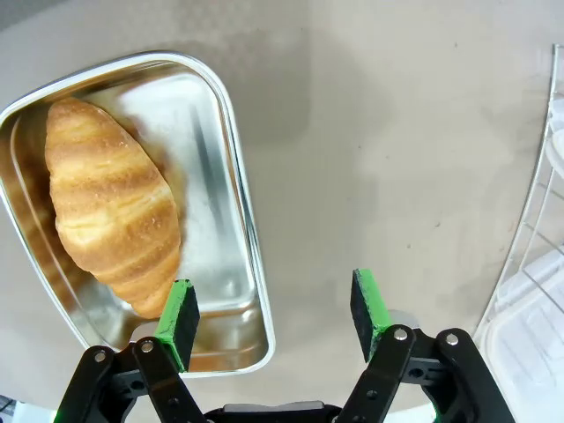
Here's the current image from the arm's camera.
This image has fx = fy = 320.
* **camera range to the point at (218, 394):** 29.9 centimetres.
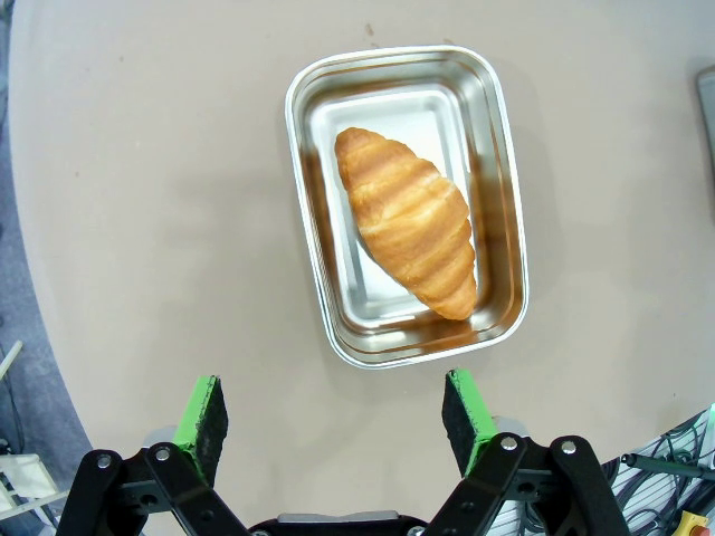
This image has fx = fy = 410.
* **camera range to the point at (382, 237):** 25.5 centimetres.
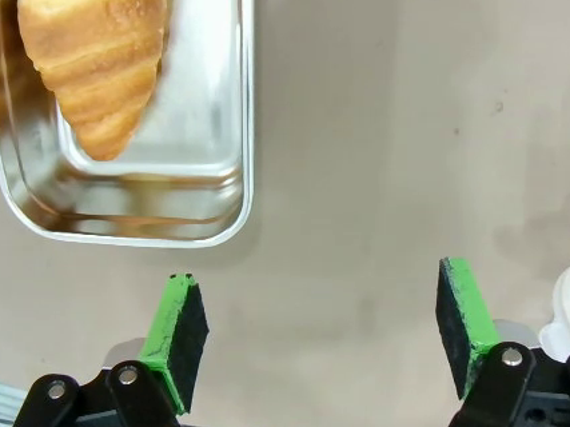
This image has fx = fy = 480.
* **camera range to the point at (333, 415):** 37.2 centimetres.
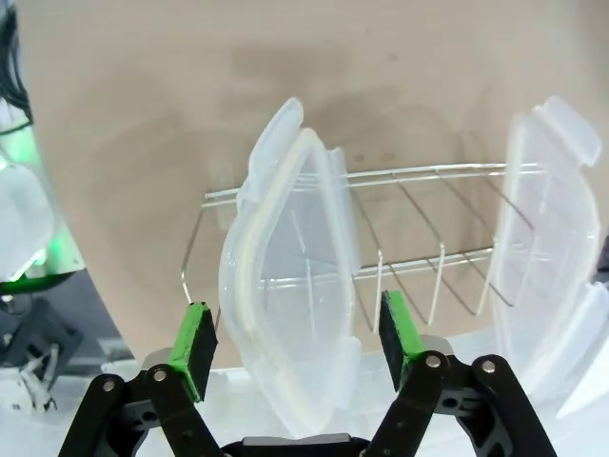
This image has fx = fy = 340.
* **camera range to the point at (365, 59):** 22.3 centimetres.
